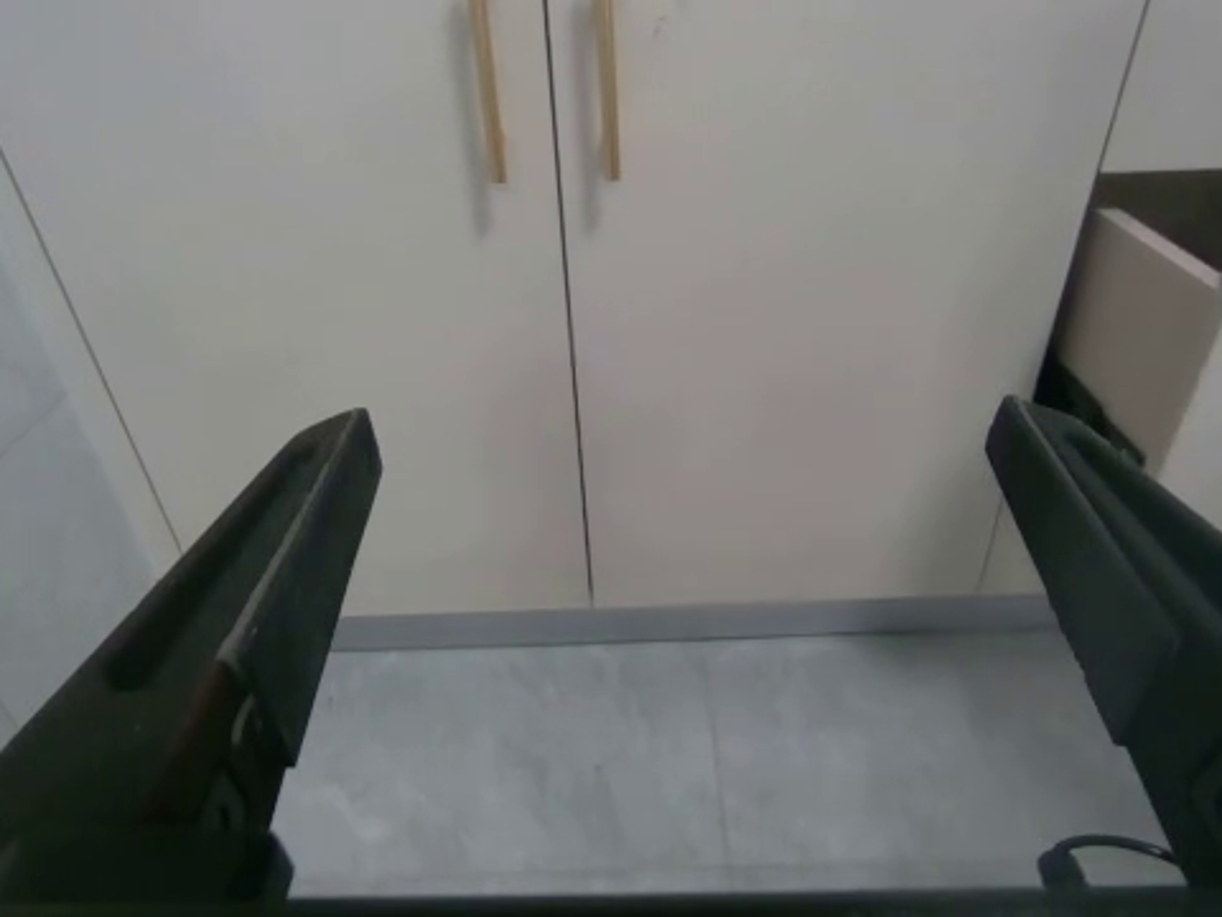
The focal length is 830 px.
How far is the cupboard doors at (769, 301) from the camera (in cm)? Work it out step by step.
Real size ≈ 40.4 cm
Edges: (574, 301), (1052, 301)
Apparent size = 1052 - 574 = 478 px
Depth = focal length · real size / apparent size = 830 · 40.4 / 478 = 70.2 cm
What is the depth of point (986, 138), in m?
0.614
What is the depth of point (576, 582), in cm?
88.6
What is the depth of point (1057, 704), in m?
0.934
